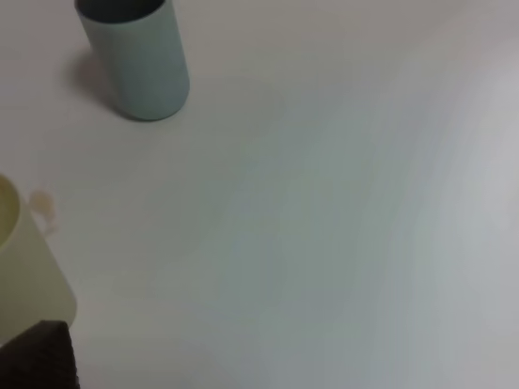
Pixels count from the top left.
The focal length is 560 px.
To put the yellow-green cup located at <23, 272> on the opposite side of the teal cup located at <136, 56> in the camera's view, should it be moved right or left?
Right
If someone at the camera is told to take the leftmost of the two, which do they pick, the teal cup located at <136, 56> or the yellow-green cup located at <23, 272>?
The yellow-green cup
